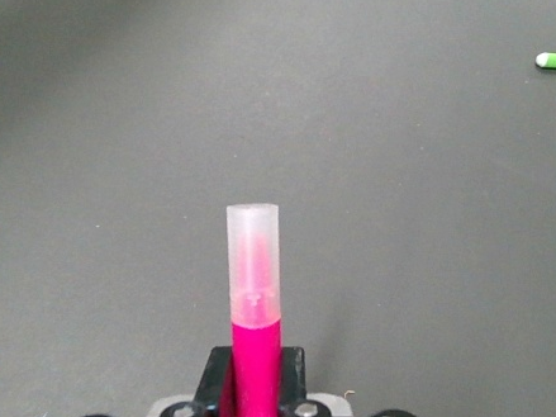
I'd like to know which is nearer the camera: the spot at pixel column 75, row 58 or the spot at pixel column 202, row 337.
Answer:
the spot at pixel column 202, row 337
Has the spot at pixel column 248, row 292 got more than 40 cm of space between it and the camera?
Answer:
no
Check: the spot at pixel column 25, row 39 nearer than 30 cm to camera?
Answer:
no
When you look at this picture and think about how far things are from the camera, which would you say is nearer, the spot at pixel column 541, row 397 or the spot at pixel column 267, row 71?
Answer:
the spot at pixel column 541, row 397
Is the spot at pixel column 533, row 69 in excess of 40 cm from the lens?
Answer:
yes
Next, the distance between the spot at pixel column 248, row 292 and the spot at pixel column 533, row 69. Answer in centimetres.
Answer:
53.4 cm
